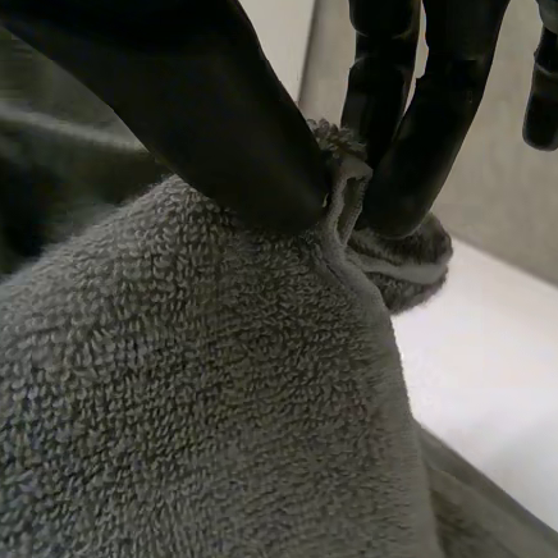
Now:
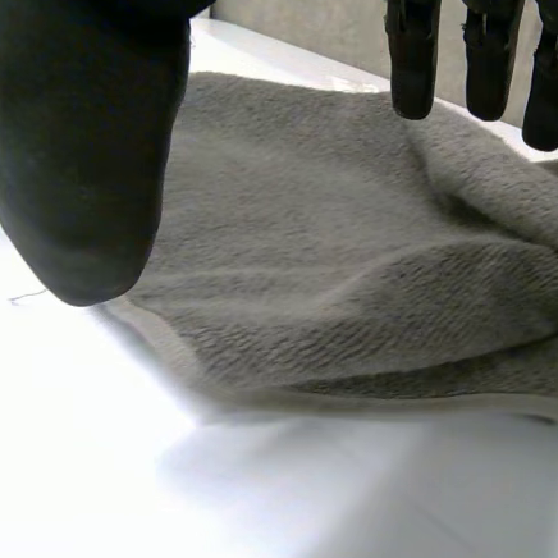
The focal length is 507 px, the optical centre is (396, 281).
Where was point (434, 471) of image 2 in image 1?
out of view
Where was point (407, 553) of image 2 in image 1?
out of view
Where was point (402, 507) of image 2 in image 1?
out of view
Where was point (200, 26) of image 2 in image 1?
hidden
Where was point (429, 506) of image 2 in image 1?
out of view
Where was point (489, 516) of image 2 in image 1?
out of view
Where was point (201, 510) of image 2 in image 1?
out of view
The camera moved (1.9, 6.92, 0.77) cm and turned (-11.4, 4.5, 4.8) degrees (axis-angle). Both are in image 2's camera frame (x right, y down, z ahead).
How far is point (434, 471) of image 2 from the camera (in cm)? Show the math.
Match in image 1: out of view, so can't triangulate
Estimated depth ~ 16.5 cm
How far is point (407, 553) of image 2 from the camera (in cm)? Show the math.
Match in image 1: out of view, so can't triangulate
Estimated depth ~ 14.2 cm
